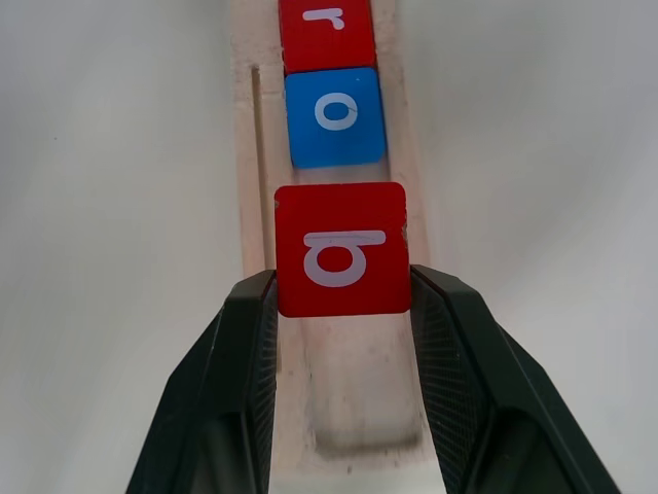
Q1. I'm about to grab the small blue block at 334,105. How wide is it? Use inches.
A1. Around 1.2 in, I'd say.

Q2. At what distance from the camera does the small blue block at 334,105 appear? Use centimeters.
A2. Looks like 13.2 cm.

